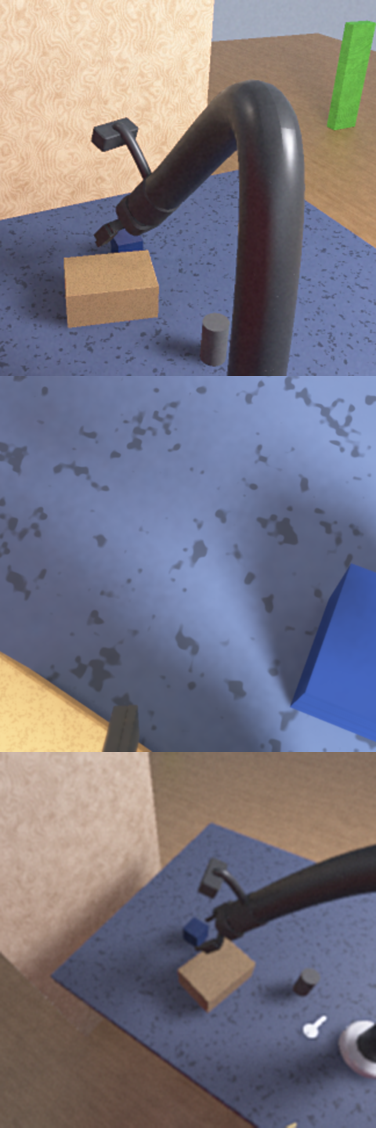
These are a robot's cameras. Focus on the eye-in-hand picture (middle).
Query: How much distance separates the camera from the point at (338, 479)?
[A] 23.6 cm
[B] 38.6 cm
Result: [A]
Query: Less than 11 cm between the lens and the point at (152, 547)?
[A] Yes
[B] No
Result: [B]
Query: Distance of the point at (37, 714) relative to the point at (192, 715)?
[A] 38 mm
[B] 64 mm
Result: [B]
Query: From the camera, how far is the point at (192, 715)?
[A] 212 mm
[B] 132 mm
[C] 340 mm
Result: [A]
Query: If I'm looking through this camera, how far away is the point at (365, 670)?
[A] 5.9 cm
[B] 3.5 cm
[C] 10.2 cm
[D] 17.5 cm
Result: [D]
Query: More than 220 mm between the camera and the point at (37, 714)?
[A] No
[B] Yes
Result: [A]
